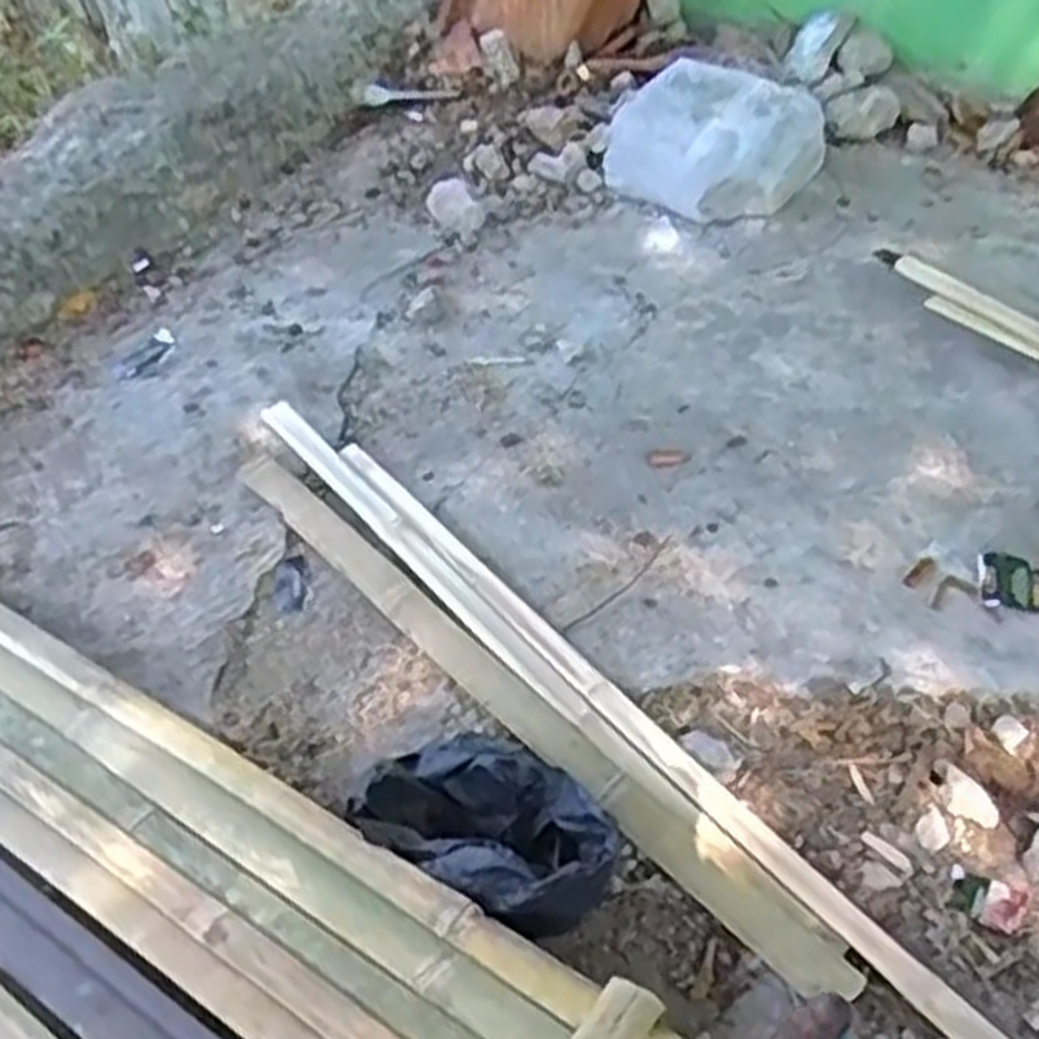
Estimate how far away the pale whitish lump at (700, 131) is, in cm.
147.7
